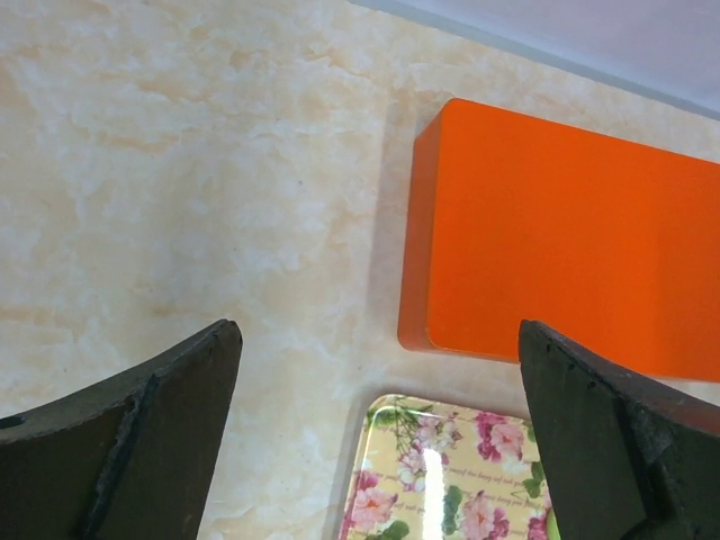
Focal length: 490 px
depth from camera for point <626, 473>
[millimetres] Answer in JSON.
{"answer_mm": 81}
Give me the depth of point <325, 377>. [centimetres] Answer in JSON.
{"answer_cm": 38.5}
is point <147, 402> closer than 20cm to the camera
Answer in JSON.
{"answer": true}
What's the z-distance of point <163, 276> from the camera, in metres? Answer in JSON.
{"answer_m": 0.369}
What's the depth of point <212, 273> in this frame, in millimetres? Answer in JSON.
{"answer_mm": 378}
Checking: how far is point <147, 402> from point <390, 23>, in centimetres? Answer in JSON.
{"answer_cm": 45.8}
